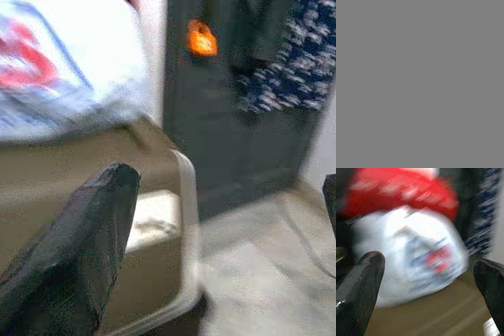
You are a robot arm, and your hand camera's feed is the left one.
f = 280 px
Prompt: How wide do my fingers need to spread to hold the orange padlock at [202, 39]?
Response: 8.0 centimetres.

